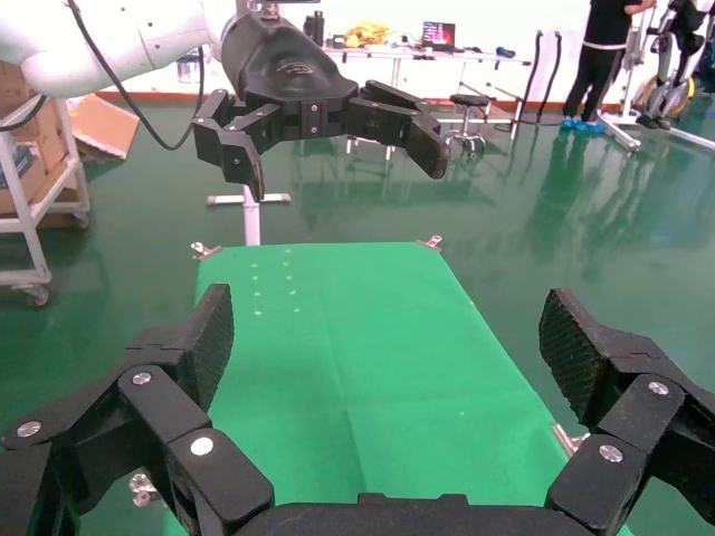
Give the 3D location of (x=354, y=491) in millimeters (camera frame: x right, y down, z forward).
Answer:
(-4, 303, 654)

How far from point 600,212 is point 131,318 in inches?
111.29

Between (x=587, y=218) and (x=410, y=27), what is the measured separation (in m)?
2.36

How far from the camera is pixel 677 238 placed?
2.90 metres

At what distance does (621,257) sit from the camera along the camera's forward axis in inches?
106.56

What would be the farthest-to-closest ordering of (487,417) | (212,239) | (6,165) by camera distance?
(212,239)
(6,165)
(487,417)

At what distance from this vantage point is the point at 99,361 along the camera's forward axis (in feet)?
5.79

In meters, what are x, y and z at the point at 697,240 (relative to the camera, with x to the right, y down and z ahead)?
(2.039, -0.164, 2.889)

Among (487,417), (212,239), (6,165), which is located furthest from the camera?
(212,239)

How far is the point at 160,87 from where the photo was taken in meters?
4.36

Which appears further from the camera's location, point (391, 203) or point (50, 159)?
point (391, 203)

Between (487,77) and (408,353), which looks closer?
(408,353)

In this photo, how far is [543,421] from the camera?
0.76 m

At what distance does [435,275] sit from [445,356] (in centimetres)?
26.2

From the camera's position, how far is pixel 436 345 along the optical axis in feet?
2.97

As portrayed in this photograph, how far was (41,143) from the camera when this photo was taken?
2.08 meters

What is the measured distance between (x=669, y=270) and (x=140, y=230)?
284.1 centimetres

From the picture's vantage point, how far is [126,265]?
228.4cm

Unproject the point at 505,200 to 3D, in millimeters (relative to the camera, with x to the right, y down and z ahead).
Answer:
(997, -454, 3280)

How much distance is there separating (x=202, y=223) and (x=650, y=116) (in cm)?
436.9

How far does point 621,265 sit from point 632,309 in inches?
16.11

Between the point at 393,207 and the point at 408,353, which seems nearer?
the point at 408,353

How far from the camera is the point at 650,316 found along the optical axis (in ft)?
7.44
